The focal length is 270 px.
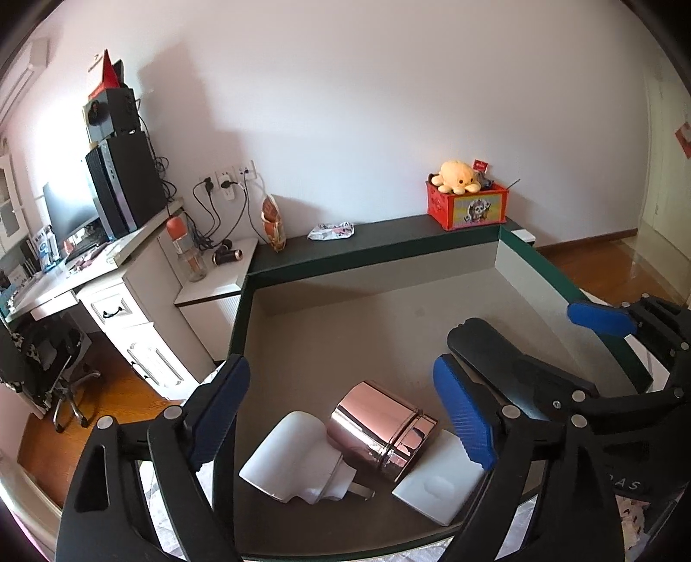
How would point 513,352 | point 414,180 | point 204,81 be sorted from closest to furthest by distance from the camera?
point 513,352, point 204,81, point 414,180

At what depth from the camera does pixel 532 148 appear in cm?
99.5

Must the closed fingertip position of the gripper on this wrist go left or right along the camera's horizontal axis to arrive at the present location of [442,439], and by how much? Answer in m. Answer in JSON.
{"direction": "right", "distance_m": 0.060}

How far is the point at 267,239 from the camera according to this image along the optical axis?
1151 mm

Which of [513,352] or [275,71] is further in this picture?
[275,71]

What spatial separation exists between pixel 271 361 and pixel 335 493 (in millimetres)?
134

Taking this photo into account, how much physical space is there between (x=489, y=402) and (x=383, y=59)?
117.9cm

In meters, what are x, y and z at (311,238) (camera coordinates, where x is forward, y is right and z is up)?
(1.109, -0.114, 0.193)

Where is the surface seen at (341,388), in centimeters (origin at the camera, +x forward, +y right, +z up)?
(19.2, 0.2, -7.9)

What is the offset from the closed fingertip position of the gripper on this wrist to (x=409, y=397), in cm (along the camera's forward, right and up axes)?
(4.6, 5.1, -4.7)

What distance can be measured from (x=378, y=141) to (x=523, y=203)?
2.960ft

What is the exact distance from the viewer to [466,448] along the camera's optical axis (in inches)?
2.80

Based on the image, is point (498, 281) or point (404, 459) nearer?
point (404, 459)

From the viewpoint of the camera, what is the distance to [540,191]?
1.135m

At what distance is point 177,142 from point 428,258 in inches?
44.56

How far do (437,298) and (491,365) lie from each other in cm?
9.8

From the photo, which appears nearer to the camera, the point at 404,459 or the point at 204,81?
the point at 404,459

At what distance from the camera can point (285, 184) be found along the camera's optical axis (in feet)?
3.410

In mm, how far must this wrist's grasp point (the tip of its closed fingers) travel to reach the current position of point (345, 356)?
90

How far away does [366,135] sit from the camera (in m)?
0.956

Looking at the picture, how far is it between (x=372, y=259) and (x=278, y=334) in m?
0.115

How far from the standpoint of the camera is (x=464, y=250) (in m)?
0.259

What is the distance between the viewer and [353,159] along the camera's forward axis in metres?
1.009

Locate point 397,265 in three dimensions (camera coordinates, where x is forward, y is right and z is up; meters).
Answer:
(0.258, 0.059, 0.019)

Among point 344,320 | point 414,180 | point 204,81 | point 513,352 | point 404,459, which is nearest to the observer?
point 404,459

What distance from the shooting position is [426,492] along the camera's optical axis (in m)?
0.103

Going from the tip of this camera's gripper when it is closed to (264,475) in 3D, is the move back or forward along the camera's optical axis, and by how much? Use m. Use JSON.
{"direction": "back", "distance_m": 0.031}
